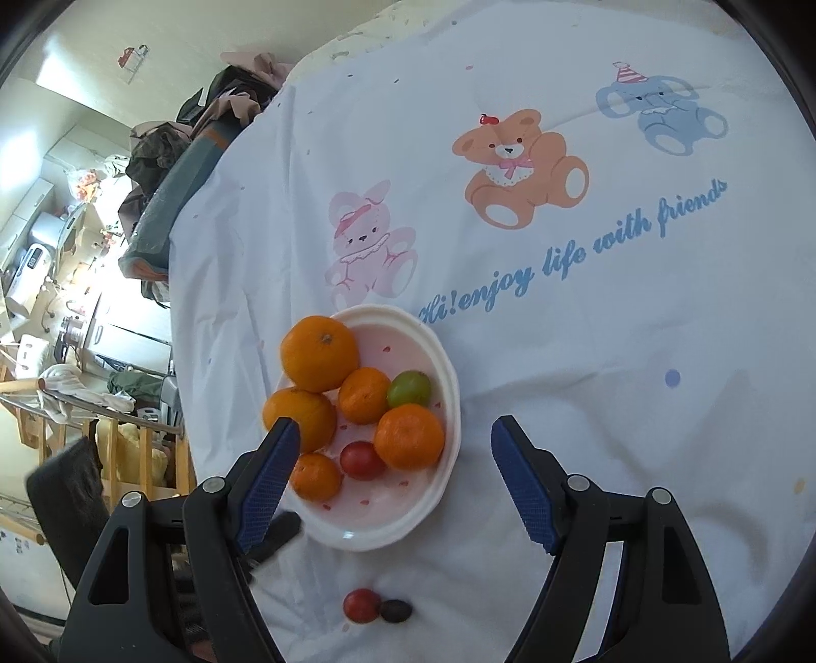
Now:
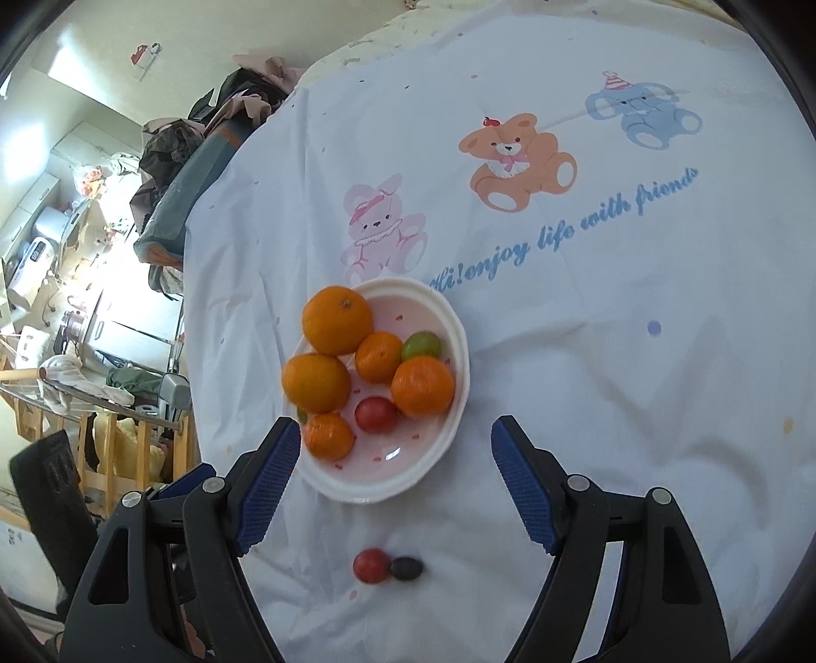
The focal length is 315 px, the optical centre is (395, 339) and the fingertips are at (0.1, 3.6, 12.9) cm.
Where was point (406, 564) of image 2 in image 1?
[396, 605]
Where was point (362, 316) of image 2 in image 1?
[345, 351]
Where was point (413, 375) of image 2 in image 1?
[397, 429]
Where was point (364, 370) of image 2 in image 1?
[348, 412]
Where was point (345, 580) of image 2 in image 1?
[337, 613]
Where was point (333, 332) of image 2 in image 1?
[314, 370]
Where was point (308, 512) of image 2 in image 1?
[299, 546]
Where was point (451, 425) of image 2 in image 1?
[440, 478]
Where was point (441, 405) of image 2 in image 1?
[430, 459]
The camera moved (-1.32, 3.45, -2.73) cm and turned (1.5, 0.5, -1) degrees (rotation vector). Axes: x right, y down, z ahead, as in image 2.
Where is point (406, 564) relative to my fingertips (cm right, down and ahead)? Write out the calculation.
Match in image 1: (396, 605)
Lens distortion: too large to triangulate
Depth by eye: about 19.0 cm
Right of the camera: about 0.8 cm
Down from the camera: about 16.7 cm
From the fingertips = (right, down, depth) - fingertips = (0.8, 16.7, 19.0) - (0.1, 3.6, 12.9) = (0.7, 13.1, 6.1) cm
Between the fingers? no
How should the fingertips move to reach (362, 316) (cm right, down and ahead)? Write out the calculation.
Match in image 1: (345, 351)
Lens distortion: small
Corrected for the turn = (345, 351) rotated by (-1.5, -0.5, 1) degrees = (342, 358)
Disparity in y = 358 - 316 = 42 px
Pixels from centre = 358 - 339 = 19 px
Depth = (focal length * move down - pixels from centre * move ahead) / disparity = (315 * 3.45 - 19 * (-2.73)) / 42 = (1086.75 - (-51.87)) / 42 = 1138.62 / 42 = 27.1 cm
Right of the camera = (x - centre x) * depth / focal length = (362 - 395) * 27.1 / 315 = -2.8 cm
Down from the camera = (y - centre y) * depth / focal length = (316 - 339) * 27.1 / 315 = -2.0 cm
From the fingertips = (right, down, depth) - fingertips = (-2.8, -2.0, 27.1) - (0.1, 3.6, 12.9) = (-2.9, -5.6, 14.2) cm
Between the fingers? no
